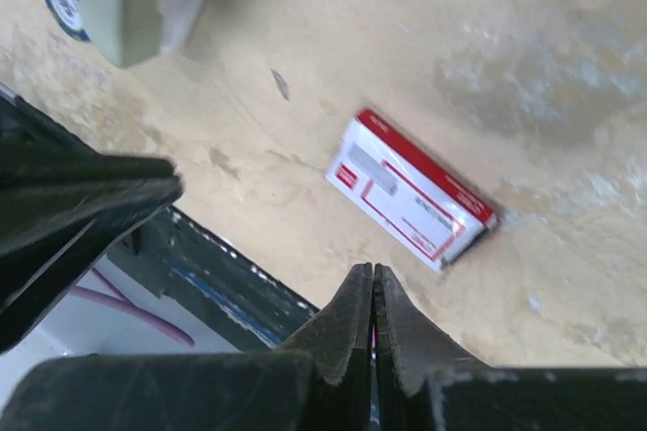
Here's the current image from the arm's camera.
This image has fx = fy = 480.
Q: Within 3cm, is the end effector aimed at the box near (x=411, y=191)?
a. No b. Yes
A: b
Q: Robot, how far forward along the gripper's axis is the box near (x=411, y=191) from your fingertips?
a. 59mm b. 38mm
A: a
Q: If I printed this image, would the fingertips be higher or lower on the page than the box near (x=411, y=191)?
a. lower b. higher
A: a
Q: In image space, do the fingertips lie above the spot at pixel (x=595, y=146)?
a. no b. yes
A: a
